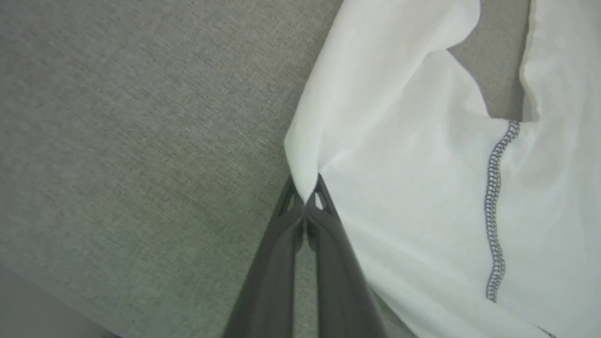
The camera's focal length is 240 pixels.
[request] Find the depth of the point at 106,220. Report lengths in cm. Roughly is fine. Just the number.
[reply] 12
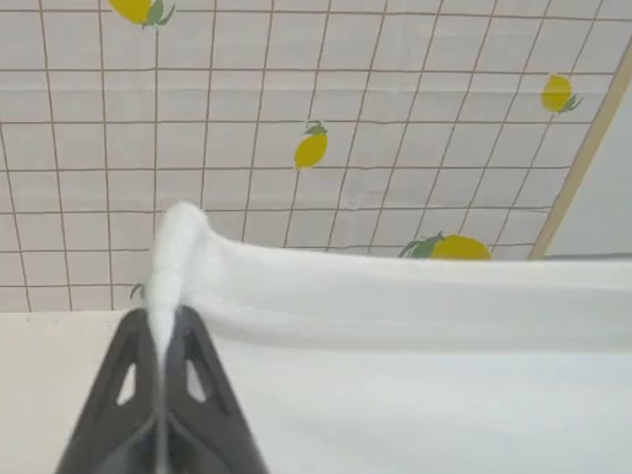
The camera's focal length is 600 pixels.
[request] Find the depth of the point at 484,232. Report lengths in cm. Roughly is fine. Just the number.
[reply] 77
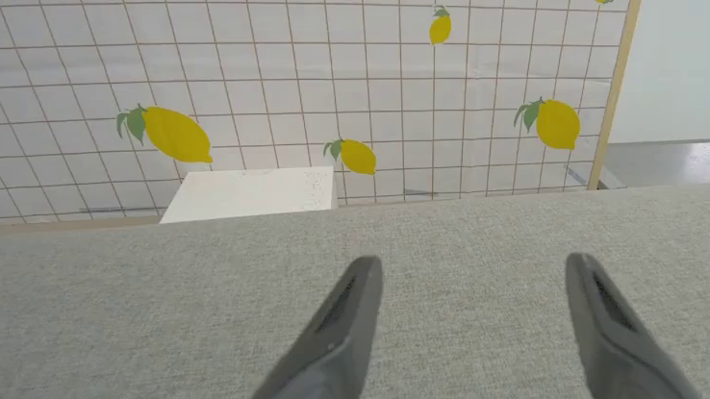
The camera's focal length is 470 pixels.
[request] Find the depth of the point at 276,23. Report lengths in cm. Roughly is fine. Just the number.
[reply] 70
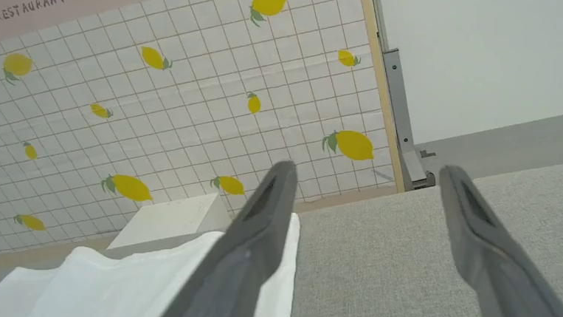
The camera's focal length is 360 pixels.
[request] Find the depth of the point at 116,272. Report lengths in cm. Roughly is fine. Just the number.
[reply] 41
